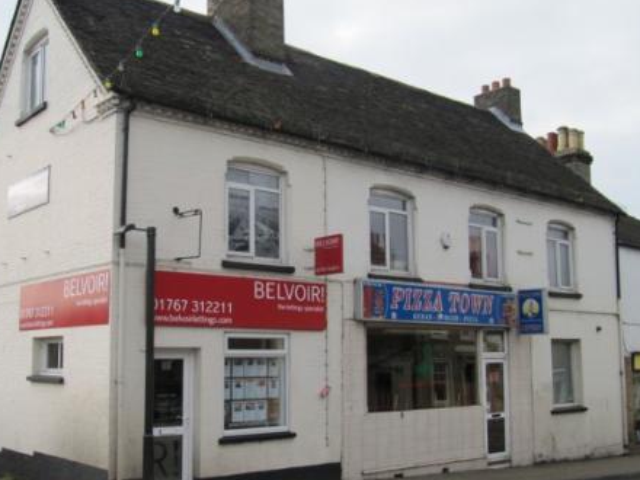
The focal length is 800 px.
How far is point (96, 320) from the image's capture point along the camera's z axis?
1193 cm

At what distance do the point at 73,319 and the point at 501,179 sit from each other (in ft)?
31.6

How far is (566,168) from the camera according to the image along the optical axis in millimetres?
22138

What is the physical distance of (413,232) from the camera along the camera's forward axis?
52.3ft

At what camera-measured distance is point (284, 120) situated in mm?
13987

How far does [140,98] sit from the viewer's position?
12.0m

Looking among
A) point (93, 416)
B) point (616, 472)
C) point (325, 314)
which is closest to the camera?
point (93, 416)

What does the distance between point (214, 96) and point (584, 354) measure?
11.3 meters

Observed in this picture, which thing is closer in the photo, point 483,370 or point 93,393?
point 93,393

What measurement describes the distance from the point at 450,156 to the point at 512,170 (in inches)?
96.5

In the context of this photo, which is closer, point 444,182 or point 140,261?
point 140,261

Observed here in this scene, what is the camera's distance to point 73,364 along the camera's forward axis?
12510 mm

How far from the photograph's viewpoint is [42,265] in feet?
45.7

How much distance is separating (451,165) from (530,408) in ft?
18.6

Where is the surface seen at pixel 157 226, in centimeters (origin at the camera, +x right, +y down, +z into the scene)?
(-249, -21, 1221)

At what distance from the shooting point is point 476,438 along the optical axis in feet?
53.8

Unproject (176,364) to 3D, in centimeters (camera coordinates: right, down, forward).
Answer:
(-222, 193, 1229)

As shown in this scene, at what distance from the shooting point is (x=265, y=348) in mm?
13301

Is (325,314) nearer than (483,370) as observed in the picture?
Yes

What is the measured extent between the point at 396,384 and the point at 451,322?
70.4 inches

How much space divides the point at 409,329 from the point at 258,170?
4393 mm

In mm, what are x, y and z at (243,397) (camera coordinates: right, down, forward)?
(-1245, 2574, 12941)

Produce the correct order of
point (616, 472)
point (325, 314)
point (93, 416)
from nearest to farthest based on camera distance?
point (93, 416) → point (325, 314) → point (616, 472)
